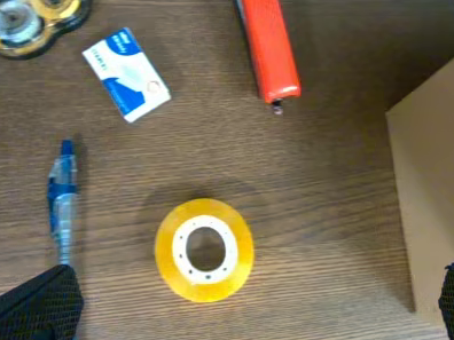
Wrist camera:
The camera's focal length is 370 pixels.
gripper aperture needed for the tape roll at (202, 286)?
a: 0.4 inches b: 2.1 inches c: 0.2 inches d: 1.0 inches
b
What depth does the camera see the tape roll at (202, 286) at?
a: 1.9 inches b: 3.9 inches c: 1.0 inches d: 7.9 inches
d
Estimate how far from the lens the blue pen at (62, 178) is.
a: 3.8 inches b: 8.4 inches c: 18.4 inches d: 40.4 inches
b
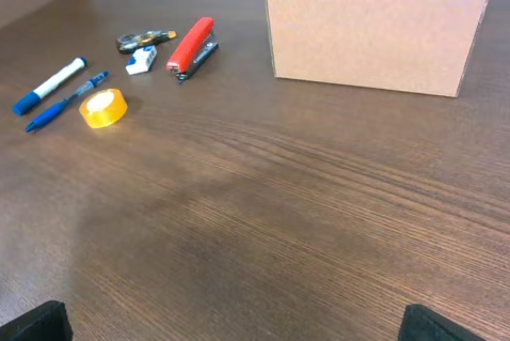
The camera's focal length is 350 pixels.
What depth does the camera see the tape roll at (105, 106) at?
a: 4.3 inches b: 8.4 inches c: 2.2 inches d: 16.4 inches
d
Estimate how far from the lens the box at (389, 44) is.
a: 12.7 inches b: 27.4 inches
a
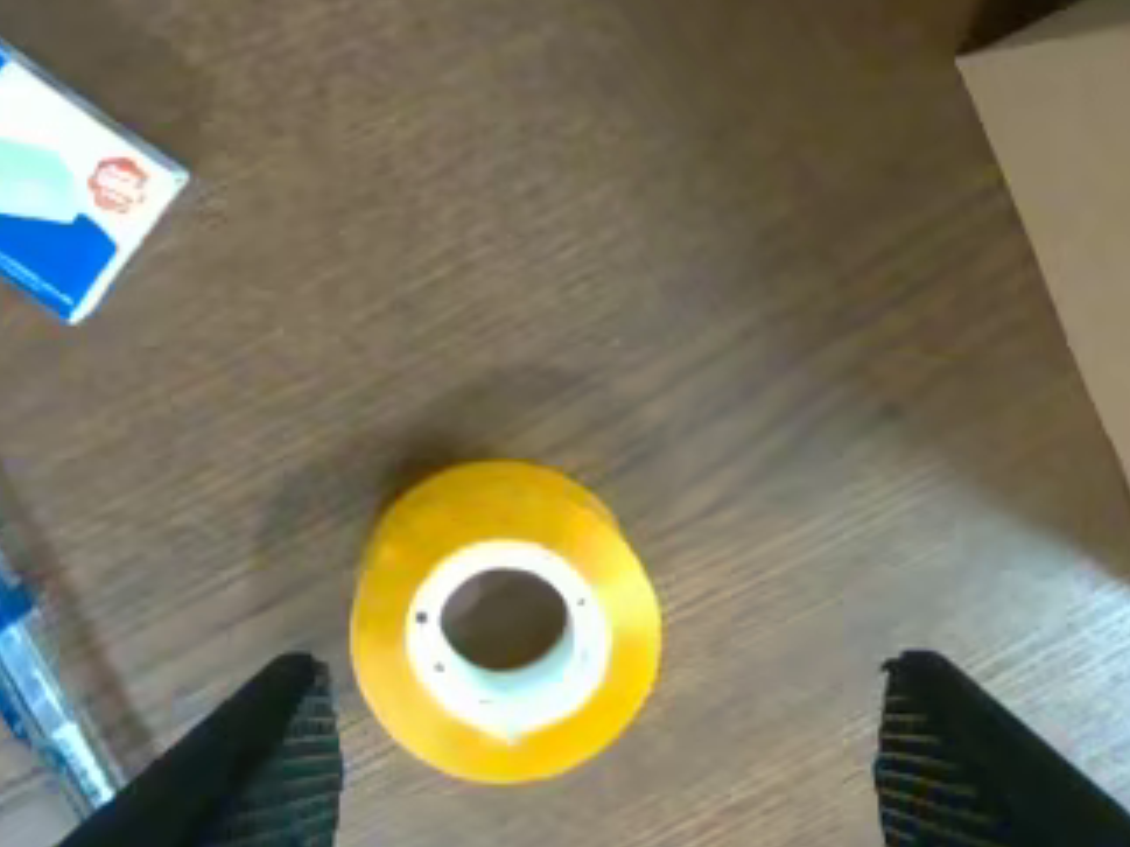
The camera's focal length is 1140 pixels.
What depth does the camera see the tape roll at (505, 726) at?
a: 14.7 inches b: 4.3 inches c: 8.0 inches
c
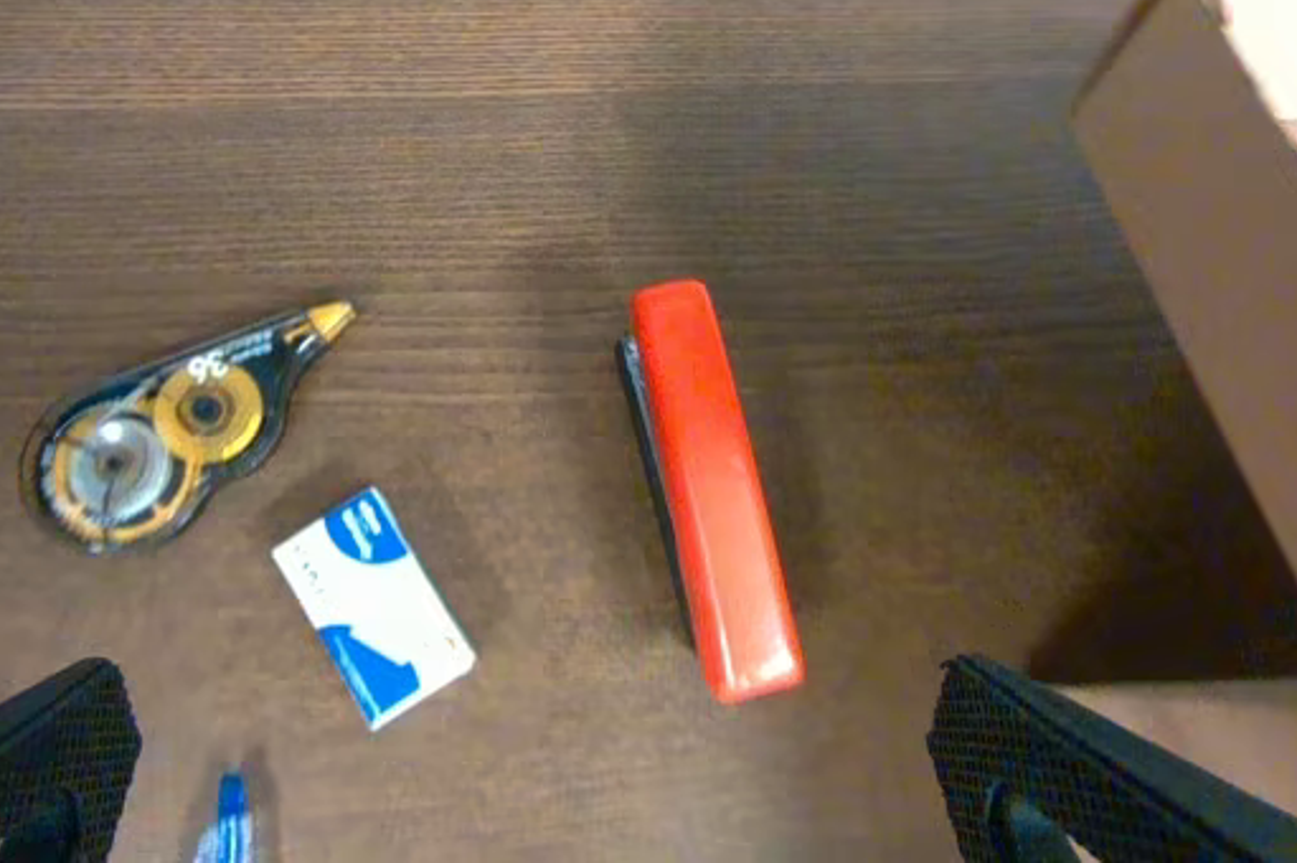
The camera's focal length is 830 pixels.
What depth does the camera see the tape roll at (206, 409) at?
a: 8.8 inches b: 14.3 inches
a
